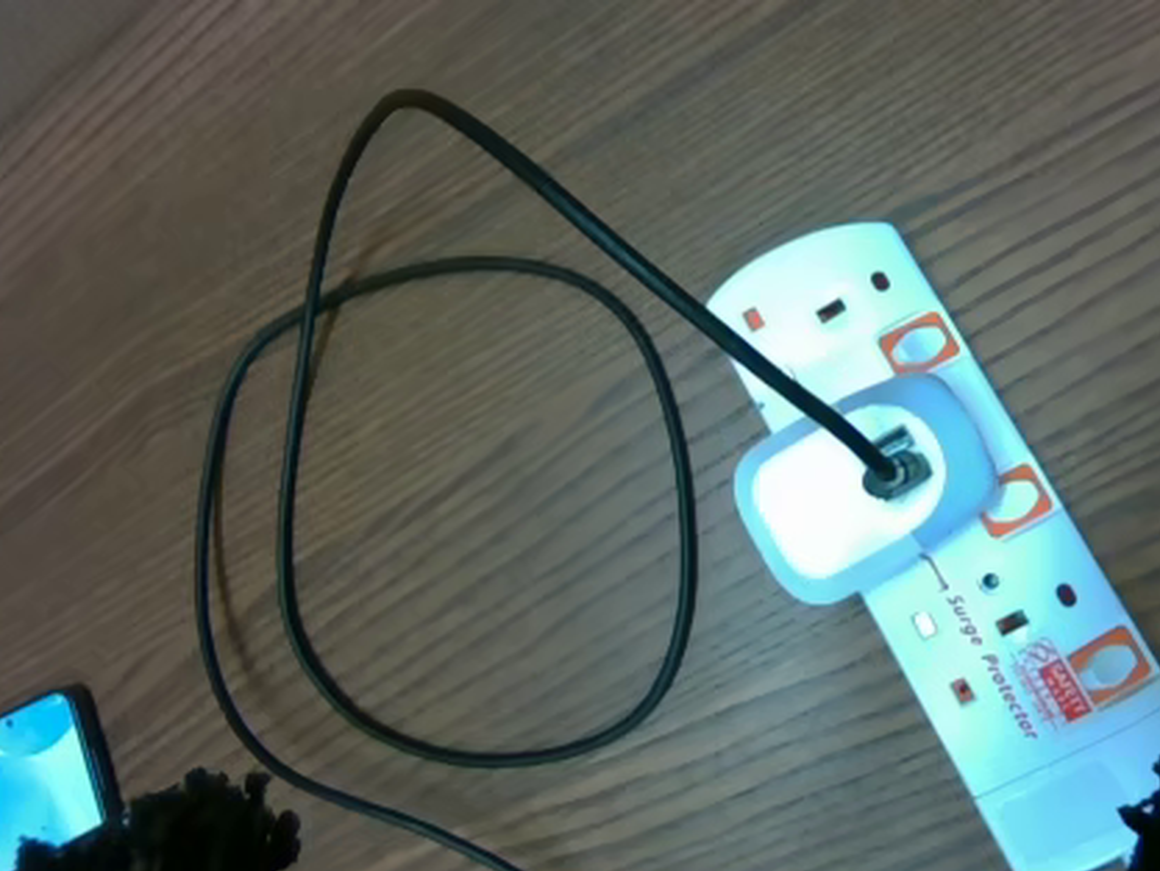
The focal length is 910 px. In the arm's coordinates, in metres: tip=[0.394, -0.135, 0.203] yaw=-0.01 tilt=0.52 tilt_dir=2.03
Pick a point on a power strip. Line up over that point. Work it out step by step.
Power strip: pixel (1052, 705)
Spot straight below the gripper: (870, 621)
Gap right in the image ~ 0.054 m
Gap up in the image ~ -0.019 m
Image right, in the arm's axes = (cos(yaw), sin(yaw)) = (cos(-0.01), sin(-0.01)) = (1.000, -0.010)
Image up, in the arm's axes = (-sin(yaw), cos(yaw)) = (0.010, 1.000)
Move = gap right * image right + gap up * image up = 0.054 * (1.000, -0.010) + (-0.019) * (0.010, 1.000) = (0.054, -0.020) m
New position = tip + move = (0.394, -0.135) + (0.054, -0.020) = (0.448, -0.155) m
Distance to move = sqrt(0.054**2 + (-0.020)**2) = 0.058 m
Already lined up (within 0.02 m)? 0.058 >= 0.02, so no
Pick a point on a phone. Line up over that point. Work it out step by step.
Phone: pixel (31, 761)
Spot straight below the gripper: (870, 621)
Gap right in the image ~ -0.356 m
Gap up in the image ~ -0.074 m
Image right, in the arm's axes = (cos(yaw), sin(yaw)) = (cos(-0.01), sin(-0.01)) = (1.000, -0.010)
Image up, in the arm's axes = (-sin(yaw), cos(yaw)) = (0.010, 1.000)
Move = gap right * image right + gap up * image up = -0.356 * (1.000, -0.010) + (-0.074) * (0.010, 1.000) = (-0.357, -0.070) m
New position = tip + move = (0.394, -0.135) + (-0.357, -0.070) = (0.037, -0.205) m
Distance to move = sqrt((-0.357)**2 + (-0.070)**2) = 0.364 m
Already lined up (within 0.02 m)? 0.364 >= 0.02, so no
